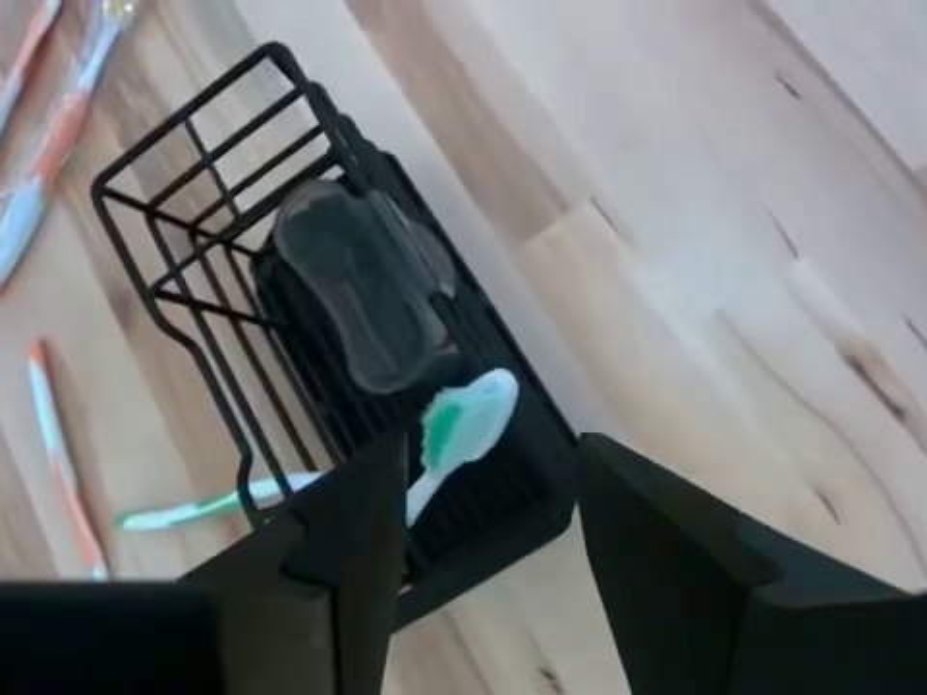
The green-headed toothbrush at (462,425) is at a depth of 140 mm.
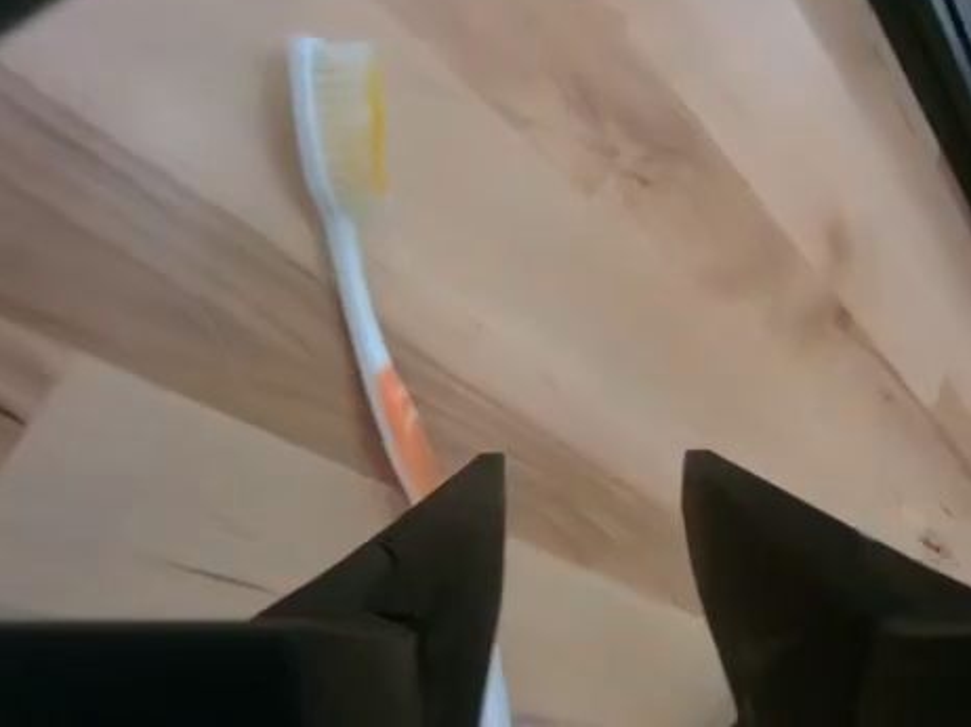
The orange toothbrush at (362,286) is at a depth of 147 mm.
